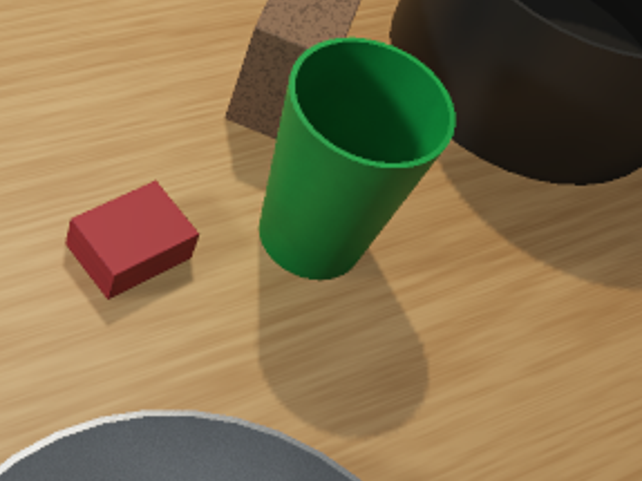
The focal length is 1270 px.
Tell me how far into the scene the block at 130,240 sits, measured from the camera. Report lengths in cm. Just the number.
64.5
So how far away from us is the point at 148,173 in this picture in cm? Just the number.
70.4
how far the block at 130,240 from the point at 394,229
Report lengths in cm. Just the number.
16.3
Identify whichever of the point at 394,229 and the point at 338,468 lies farther from the camera.
point at 394,229
What distance is there between the point at 325,36 and the point at 397,193 in cm? Just the number.
11.7
Give the depth of the point at 367,19 relative to the camera. Report lengths in cm. Just the number.
83.0
Guess how far the point at 598,327 is from the lens. Report lengths in cm. Just the number.
72.9
